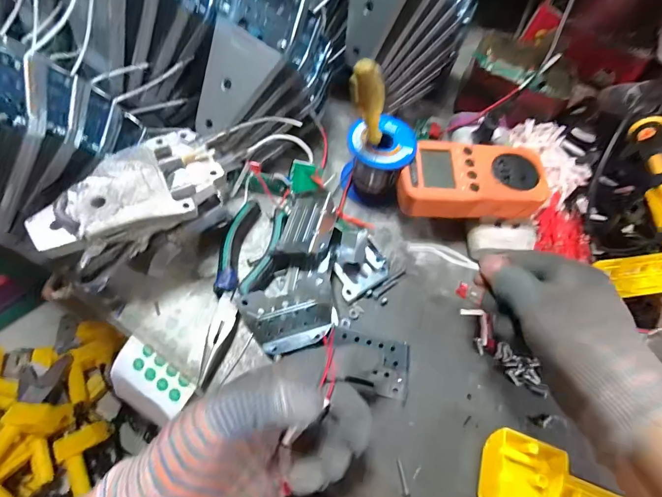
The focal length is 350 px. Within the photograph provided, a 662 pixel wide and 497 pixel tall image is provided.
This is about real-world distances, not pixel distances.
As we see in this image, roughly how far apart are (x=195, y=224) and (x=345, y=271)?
0.13m

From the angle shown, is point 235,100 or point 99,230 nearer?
point 99,230

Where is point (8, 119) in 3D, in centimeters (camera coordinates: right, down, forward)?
(-19.2, -7.7, 21.1)

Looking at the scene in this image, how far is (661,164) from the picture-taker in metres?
0.25

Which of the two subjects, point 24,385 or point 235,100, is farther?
point 24,385

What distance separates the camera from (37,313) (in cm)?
98.8

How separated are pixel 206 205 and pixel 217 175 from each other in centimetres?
3.1

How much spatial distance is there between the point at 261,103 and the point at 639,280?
36.9 centimetres

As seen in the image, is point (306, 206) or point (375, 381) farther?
point (306, 206)

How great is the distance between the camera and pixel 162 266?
0.964 ft

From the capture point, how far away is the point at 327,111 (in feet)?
1.32

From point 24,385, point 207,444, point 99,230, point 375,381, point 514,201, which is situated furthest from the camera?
point 24,385

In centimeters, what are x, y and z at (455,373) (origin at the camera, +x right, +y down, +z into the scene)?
(10.3, 10.4, 29.3)

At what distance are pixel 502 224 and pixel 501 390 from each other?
0.483 ft

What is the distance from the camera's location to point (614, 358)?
17.9cm

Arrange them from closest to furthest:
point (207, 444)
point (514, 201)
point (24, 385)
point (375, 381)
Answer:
point (207, 444), point (375, 381), point (514, 201), point (24, 385)

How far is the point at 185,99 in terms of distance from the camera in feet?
1.10

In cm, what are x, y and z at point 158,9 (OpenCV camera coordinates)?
(-12.6, -17.4, 25.8)

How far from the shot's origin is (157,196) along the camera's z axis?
248 millimetres

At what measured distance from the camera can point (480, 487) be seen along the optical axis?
25.1cm

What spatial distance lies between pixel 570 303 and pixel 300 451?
0.597 ft

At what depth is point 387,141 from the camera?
1.062ft

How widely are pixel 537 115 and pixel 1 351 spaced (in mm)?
1279
